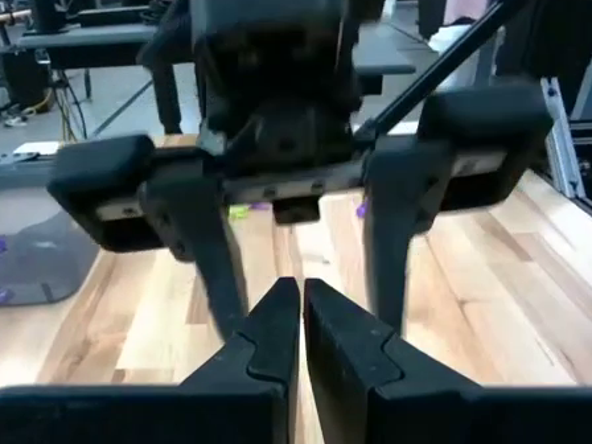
Q: Given the spot at 206,287 and the spot at 442,267, return the one farther from the camera.
A: It would be the spot at 442,267.
Q: What depth does the camera see the spot at 267,271 at, in centimetres?
A: It's roughly 39.2 cm from the lens.
Q: Can you see whether the spot at 591,65 or the spot at 467,110 is farther from the camera?
A: Looks like the spot at 591,65.
Q: Given 4 cm, is the spot at 385,405 nearer the camera than that?
A: nope
Q: Quick one: depth of the spot at 350,354, in centimetres?
A: It's roughly 6.9 cm from the lens.
Q: Could you work out the distance between the spot at 442,267 and the spot at 385,405, in centimetres?
A: They're about 36.0 cm apart.
